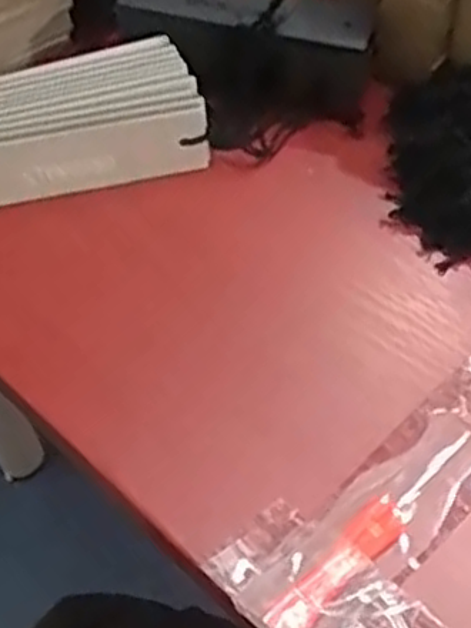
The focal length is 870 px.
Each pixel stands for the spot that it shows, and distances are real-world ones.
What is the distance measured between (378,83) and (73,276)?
18.3cm

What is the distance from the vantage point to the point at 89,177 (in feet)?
1.386

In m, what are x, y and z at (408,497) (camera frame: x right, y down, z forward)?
(0.065, 0.069, 0.324)

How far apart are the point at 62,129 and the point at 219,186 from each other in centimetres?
7.8

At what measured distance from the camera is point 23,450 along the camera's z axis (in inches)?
44.84

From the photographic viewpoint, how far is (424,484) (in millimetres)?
328

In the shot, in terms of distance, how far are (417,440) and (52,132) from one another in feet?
0.715

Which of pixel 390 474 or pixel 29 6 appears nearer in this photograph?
pixel 390 474

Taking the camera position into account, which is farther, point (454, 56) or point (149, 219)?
point (454, 56)

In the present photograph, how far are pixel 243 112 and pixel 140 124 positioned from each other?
0.186 feet

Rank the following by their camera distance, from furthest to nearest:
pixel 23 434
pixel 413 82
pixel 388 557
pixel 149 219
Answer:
1. pixel 23 434
2. pixel 413 82
3. pixel 149 219
4. pixel 388 557

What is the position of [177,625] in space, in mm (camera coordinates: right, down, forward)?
(-28, 152, 417)

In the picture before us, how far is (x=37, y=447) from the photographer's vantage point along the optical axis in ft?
3.764

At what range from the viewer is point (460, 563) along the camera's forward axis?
31.2cm

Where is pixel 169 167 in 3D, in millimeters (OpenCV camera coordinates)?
(-32, -70, 428)

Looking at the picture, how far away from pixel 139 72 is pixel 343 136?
0.345 feet

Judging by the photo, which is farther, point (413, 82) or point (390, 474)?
point (413, 82)

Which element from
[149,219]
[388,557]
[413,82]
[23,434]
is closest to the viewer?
[388,557]

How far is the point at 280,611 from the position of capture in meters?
0.296

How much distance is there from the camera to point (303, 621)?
0.969ft

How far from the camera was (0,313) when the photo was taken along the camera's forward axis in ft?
1.284

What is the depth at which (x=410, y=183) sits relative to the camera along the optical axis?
410mm

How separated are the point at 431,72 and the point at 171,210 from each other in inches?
6.13
